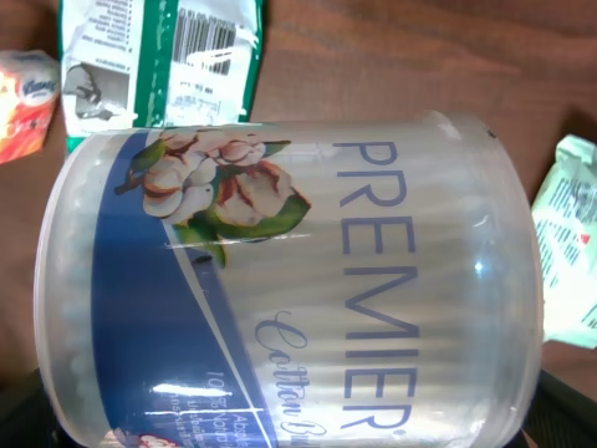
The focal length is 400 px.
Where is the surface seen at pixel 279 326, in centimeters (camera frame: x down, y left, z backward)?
(1.5, 0.3, -6.1)

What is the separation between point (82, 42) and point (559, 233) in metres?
0.308

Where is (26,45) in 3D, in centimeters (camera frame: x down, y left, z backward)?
(-12.9, 19.7, -27.9)

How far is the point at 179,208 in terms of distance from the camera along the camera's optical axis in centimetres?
6.3

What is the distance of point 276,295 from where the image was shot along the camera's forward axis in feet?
0.200

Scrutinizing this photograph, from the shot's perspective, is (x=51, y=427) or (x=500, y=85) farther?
(x=500, y=85)

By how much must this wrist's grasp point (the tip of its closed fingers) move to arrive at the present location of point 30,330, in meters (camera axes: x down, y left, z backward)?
(0.074, 0.269, -0.302)

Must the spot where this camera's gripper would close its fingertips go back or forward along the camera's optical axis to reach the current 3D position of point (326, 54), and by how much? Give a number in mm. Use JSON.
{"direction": "forward", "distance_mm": 152}

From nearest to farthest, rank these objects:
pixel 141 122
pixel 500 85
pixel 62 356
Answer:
pixel 62 356, pixel 500 85, pixel 141 122

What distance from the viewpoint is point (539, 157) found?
0.811 feet

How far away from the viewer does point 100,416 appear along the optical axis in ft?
0.207

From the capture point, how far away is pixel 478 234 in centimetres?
6.4

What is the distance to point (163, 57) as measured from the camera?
0.809 ft

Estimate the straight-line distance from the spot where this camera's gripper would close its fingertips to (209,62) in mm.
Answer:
209

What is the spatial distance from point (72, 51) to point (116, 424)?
0.262 metres

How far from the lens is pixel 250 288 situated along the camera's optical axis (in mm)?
61

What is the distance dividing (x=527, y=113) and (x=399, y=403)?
230 mm

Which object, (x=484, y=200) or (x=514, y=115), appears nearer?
(x=484, y=200)

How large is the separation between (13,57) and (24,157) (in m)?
0.095

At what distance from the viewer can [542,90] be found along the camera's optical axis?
0.234 metres

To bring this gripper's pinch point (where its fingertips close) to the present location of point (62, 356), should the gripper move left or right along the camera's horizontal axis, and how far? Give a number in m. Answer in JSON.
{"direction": "left", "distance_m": 0.032}

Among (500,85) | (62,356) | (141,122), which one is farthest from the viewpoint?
(141,122)

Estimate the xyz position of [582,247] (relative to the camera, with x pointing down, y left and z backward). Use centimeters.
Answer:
(1.3, -15.7, -23.0)

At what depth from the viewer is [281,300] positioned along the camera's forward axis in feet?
0.200

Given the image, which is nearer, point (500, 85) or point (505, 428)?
point (505, 428)

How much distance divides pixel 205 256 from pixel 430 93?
0.222 meters
